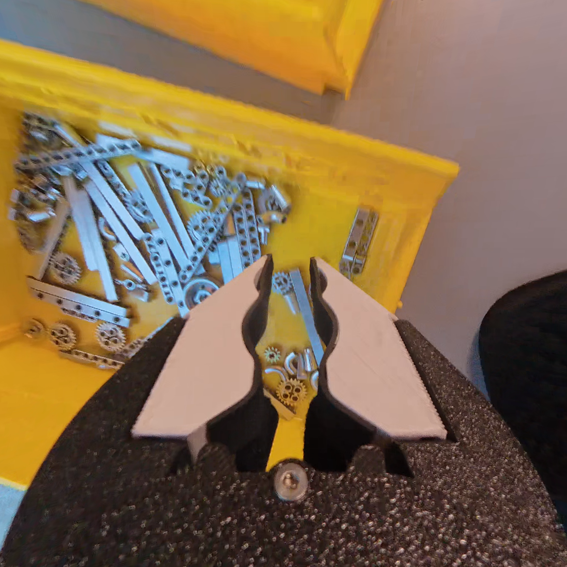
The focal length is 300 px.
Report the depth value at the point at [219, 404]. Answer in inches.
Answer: ~3 in
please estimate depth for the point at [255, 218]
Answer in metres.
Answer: ~0.21 m
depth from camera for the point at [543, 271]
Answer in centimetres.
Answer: ~21 cm
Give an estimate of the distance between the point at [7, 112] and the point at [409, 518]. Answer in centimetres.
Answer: ~30 cm
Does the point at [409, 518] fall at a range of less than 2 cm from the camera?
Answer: no
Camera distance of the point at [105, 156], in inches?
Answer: ~8 in
